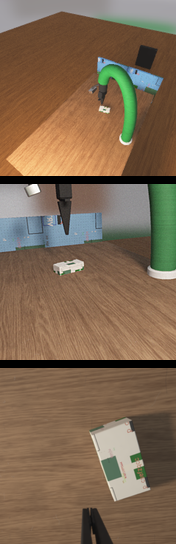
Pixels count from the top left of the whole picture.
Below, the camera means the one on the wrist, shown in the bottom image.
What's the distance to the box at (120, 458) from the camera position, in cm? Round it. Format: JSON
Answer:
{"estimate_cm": 22}
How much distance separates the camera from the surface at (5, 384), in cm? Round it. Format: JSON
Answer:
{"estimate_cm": 21}
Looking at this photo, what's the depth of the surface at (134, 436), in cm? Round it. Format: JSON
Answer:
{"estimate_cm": 22}
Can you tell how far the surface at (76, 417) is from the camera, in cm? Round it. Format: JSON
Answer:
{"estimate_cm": 23}
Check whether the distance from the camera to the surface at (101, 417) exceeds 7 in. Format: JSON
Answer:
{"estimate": true}
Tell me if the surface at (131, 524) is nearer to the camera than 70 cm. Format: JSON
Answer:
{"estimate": true}
